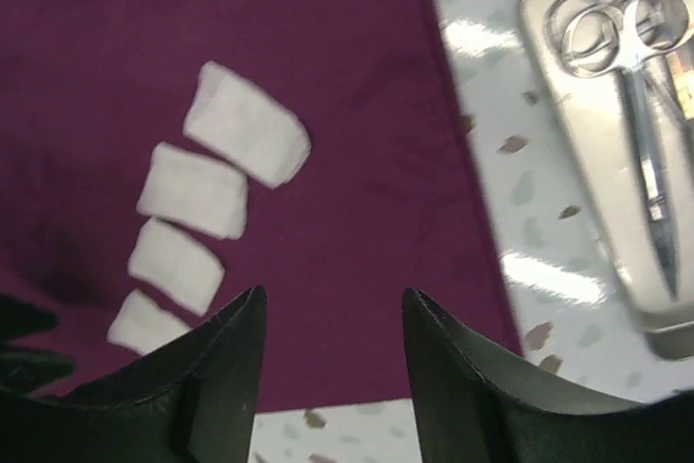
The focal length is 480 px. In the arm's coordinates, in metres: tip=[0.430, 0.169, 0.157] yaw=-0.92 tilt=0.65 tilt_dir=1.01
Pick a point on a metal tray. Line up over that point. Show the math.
Metal tray: pixel (679, 326)
Where the gripper would land: (399, 206)
Offset right in the image ≈ 0.158 m
Offset up in the image ≈ -0.059 m
Image right, in the arm's axes = (cos(yaw), sin(yaw)) = (cos(-0.92), sin(-0.92)) = (0.606, -0.796)
Image up, in the arm's axes = (-sin(yaw), cos(yaw)) = (0.796, 0.606)
Move = offset right · image right + offset up · image up = 0.158 · (0.606, -0.796) + (-0.059) · (0.796, 0.606) = (0.049, -0.162) m
Target = tip + move = (0.430, 0.169) + (0.049, -0.162) = (0.479, 0.007) m
Distance to move = √(0.049² + (-0.162)²) = 0.169 m
Already lined up (within 0.02 m)? 0.169 ≥ 0.02, so no
